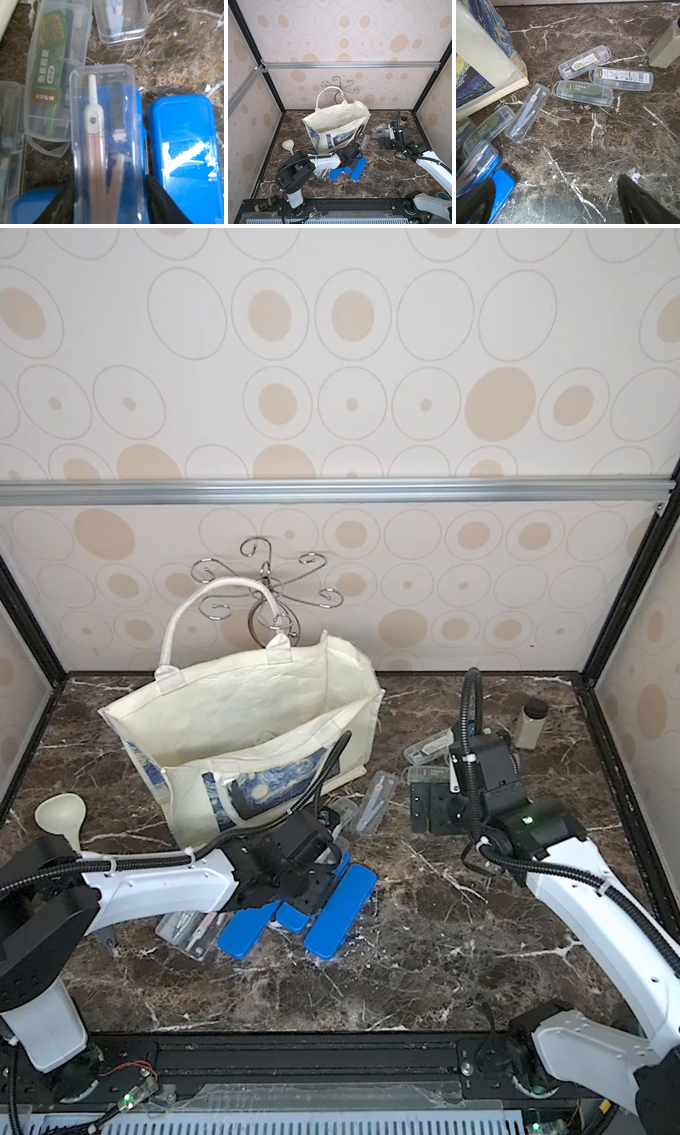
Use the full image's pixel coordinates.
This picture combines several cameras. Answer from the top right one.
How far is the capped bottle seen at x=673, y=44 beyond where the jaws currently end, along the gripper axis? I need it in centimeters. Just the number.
20.9
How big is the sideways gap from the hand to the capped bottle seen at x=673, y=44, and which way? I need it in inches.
right: 8.9
